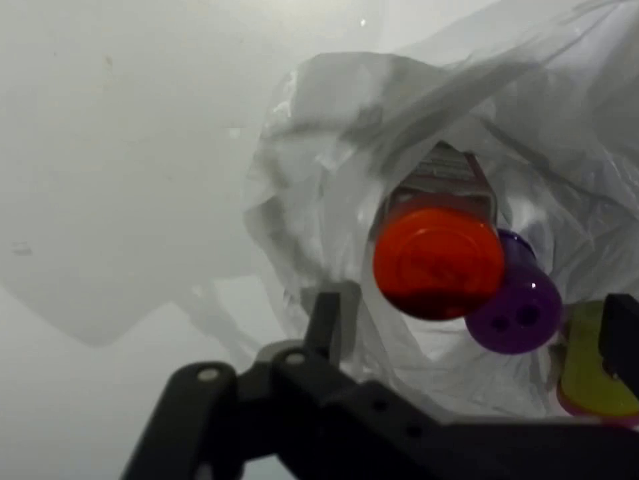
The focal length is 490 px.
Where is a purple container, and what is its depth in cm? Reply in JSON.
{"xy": [513, 324], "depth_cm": 23.0}
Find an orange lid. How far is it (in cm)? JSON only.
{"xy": [439, 252], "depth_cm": 16.3}
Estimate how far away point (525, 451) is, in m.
0.088
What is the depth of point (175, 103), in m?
0.254
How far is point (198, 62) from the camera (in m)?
0.244
